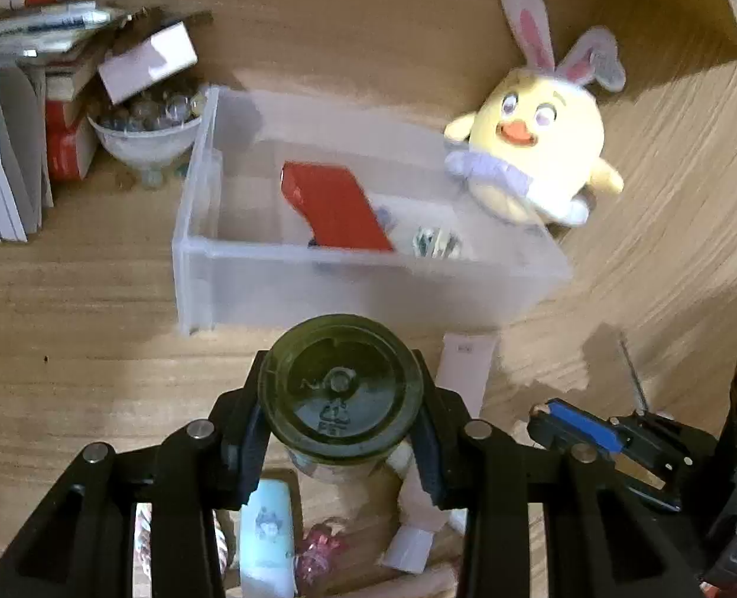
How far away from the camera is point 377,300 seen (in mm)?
206

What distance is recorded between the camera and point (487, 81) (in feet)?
1.20

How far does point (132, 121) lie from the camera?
0.639 ft

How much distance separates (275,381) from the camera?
0.09 metres

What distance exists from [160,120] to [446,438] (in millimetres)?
262

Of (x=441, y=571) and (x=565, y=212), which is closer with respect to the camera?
(x=441, y=571)

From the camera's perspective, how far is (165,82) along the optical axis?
8.57 inches

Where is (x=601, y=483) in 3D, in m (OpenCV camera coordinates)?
(0.050, 0.040, 0.058)

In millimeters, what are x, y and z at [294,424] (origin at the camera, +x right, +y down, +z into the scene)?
(-18, 32, 86)

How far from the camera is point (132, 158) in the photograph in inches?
8.51

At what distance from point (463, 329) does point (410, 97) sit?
26.6cm

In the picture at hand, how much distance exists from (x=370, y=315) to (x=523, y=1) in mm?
364

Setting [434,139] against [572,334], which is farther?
[572,334]

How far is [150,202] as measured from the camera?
0.23 meters

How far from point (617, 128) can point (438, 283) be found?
0.34 m

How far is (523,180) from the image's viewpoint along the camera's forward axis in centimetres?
30.6

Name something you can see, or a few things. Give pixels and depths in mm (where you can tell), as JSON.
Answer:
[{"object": "clear plastic bin", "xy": [359, 266]}, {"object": "red box", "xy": [335, 207], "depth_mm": 247}, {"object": "yellow plush chick", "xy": [536, 154], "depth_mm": 310}, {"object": "dark green pump bottle", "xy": [341, 393], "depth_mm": 91}]

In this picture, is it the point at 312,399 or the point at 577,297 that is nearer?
the point at 312,399
